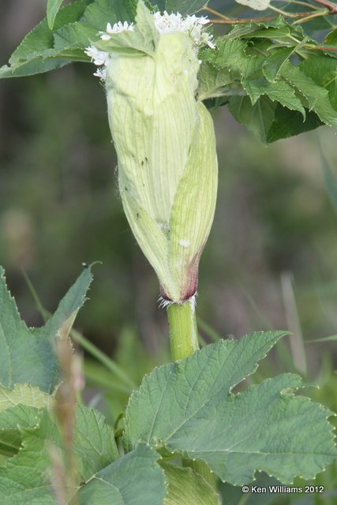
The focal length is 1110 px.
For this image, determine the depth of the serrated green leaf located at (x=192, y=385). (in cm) The serrated green leaf located at (x=192, y=385) sits about 53.8 centimetres away.
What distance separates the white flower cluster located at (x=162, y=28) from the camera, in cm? The camera is 54.7 centimetres from the white flower cluster located at (x=162, y=28).
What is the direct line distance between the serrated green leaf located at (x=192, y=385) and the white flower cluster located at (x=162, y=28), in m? Roughly 0.176 metres.
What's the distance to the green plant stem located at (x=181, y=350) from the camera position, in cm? Roughly 58.0 centimetres from the viewpoint.
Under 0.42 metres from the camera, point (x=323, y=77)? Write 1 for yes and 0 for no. 0
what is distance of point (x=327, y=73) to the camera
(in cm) Estimated at 58.4 centimetres.
